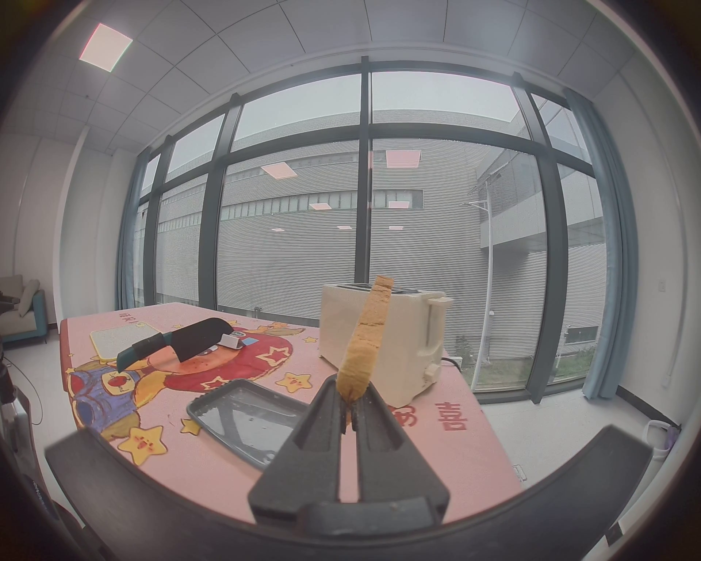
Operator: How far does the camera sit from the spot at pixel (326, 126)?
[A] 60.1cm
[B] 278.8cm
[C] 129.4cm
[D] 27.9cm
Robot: C
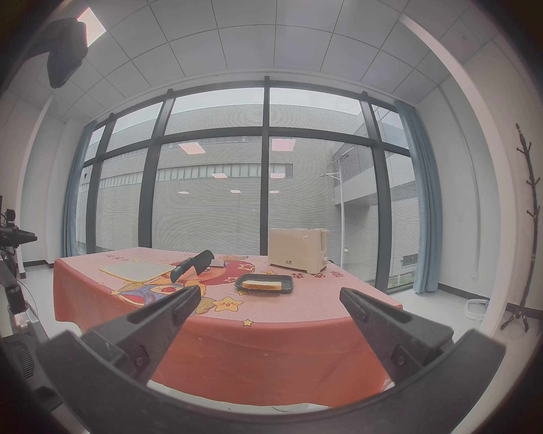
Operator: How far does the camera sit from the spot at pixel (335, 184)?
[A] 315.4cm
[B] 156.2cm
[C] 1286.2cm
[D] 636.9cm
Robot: B
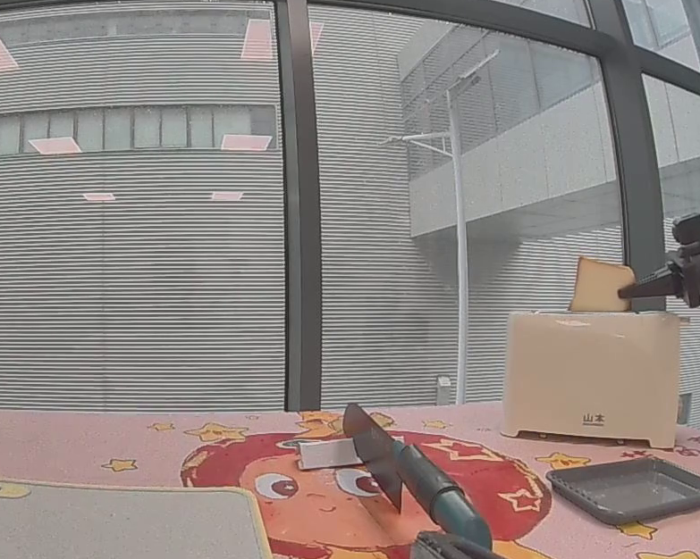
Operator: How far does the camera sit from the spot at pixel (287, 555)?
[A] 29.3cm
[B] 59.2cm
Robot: A
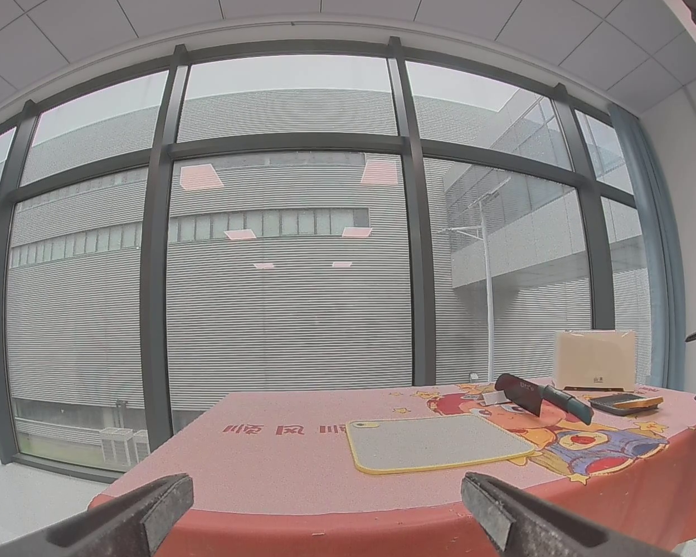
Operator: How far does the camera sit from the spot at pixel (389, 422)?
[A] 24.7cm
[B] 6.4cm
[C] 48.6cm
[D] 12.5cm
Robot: C
